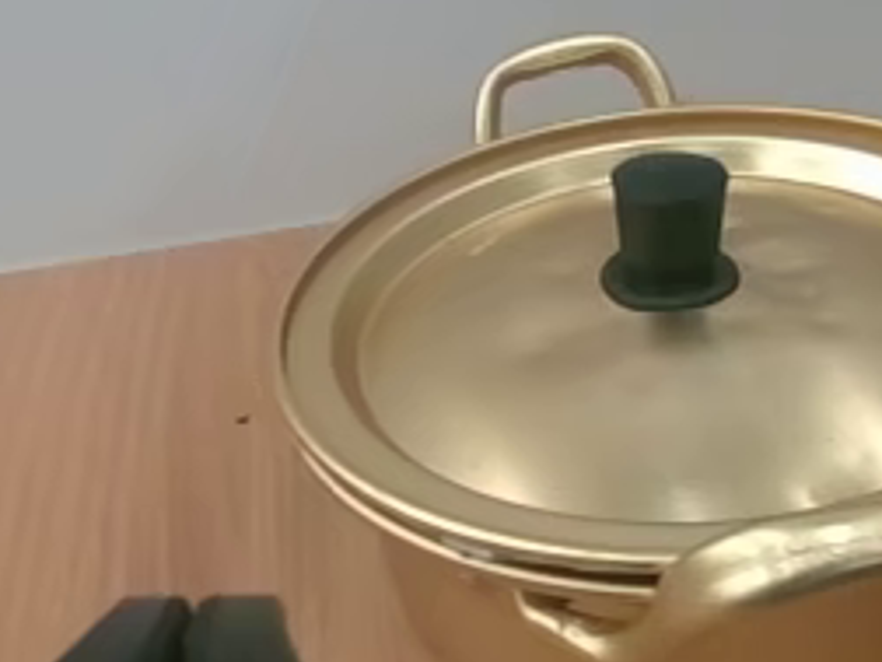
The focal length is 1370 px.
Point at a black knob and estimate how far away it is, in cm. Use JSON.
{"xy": [670, 194], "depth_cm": 26.3}
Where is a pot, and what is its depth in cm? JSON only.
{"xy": [701, 404], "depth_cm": 24.8}
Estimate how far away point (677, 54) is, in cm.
47.0
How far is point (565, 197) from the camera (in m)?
0.340
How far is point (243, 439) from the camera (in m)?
0.392
